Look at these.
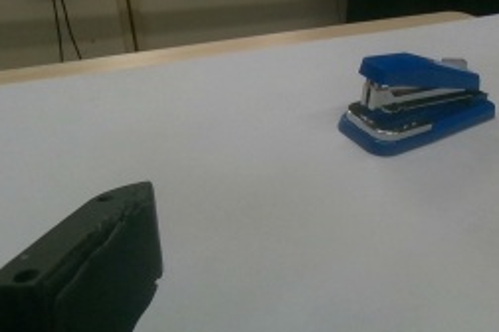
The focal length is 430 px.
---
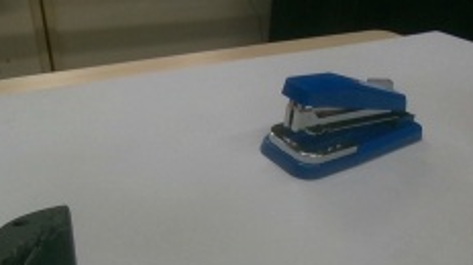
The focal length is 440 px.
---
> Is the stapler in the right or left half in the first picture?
right
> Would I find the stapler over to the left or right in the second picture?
right
